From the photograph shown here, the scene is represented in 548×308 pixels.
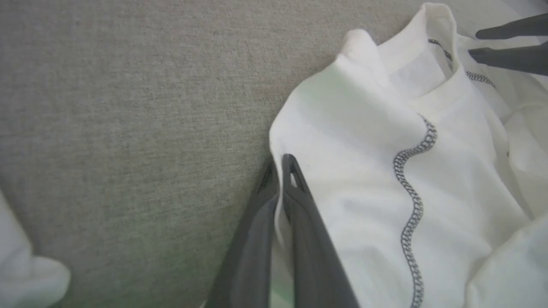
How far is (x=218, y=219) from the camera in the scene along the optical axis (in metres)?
0.09

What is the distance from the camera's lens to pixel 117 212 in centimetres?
8.0

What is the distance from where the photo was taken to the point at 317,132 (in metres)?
0.12

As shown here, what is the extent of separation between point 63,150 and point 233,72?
0.264 ft

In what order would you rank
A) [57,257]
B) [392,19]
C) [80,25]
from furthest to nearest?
[392,19]
[80,25]
[57,257]

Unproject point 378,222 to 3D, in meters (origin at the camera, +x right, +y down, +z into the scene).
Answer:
(0.059, 0.043, 0.116)

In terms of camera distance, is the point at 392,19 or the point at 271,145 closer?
the point at 271,145

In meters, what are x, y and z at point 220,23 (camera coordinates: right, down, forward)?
(-0.029, -0.069, 0.118)

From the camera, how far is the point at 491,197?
143 millimetres

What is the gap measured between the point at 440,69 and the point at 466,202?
4.41 inches

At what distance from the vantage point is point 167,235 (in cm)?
8.3

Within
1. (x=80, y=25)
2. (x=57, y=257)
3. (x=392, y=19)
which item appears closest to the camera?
(x=57, y=257)

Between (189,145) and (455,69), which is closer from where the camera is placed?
(189,145)

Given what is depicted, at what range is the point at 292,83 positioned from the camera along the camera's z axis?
0.12 m

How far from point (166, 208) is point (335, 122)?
0.10m

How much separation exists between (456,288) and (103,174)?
0.665 feet

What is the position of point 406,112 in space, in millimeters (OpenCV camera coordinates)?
(77, -19, 119)

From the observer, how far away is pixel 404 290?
0.11 meters

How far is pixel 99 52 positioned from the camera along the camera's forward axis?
0.09m

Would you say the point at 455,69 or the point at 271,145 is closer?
the point at 271,145

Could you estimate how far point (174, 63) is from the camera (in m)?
0.10

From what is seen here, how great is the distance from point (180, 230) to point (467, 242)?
17.5 cm

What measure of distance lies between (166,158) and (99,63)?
2.08 inches
